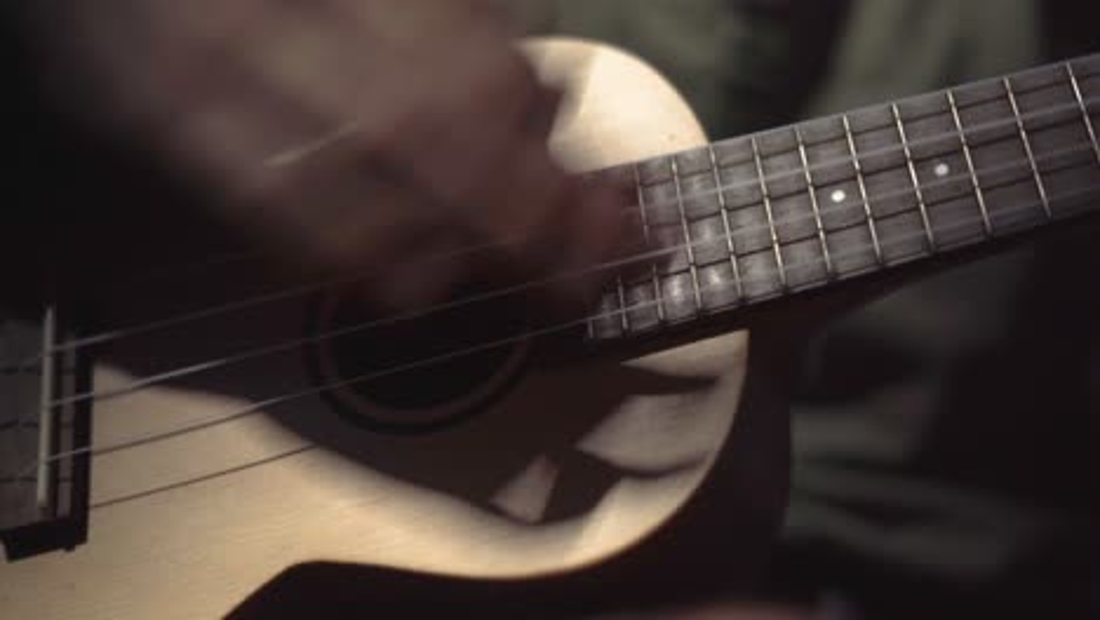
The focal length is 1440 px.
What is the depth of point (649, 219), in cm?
36.0
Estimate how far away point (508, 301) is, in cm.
36.6
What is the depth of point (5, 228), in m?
0.401
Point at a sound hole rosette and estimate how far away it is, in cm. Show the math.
Pixel: (412, 365)
Edge pixels: (306, 365), (527, 358)
Size in the image = sqrt((527 - 306)**2 + (365 - 358)**2) = 221 px
True size ~ 5.6 cm
Depth = focal length * true size / size in the image = 1440 * 5.6 / 221 = 36.5 cm
